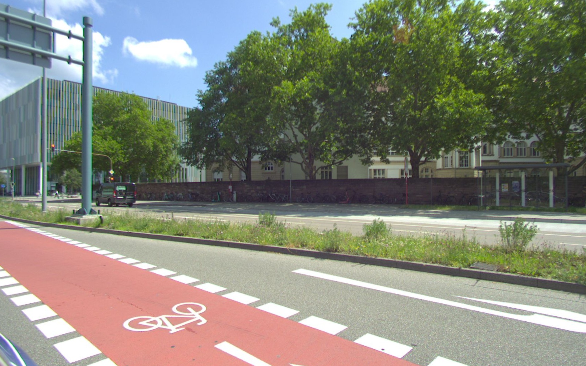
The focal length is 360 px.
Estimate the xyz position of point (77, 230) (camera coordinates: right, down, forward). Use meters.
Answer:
(-7.12, 1.53, 12.03)

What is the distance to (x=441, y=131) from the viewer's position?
2458 cm

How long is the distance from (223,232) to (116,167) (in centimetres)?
4538

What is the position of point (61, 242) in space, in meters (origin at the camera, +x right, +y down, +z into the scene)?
(-6.13, 1.52, 9.66)

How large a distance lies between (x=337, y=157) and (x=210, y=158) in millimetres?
13721

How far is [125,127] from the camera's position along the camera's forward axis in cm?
5586

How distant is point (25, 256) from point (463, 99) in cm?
2308

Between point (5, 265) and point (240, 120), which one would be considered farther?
point (240, 120)

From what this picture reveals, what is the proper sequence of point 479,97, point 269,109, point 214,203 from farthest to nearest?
point 214,203 > point 269,109 > point 479,97

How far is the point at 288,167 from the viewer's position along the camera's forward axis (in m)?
45.0

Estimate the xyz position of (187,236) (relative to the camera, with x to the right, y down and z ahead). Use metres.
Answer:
(-2.82, 1.39, 9.63)

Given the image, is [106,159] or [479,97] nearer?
[479,97]

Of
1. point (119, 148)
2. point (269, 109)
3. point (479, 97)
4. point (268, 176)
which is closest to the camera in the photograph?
point (479, 97)

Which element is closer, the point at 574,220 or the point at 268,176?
the point at 574,220

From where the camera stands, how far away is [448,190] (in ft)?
95.0

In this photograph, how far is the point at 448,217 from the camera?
18.7m

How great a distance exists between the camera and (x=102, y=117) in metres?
52.4

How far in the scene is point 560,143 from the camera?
2818 centimetres

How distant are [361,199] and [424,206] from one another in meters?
6.46

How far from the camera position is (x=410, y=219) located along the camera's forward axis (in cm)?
1868

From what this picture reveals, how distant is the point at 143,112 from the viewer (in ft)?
181

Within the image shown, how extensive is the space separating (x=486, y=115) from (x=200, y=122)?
2480cm

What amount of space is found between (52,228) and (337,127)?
62.3 ft
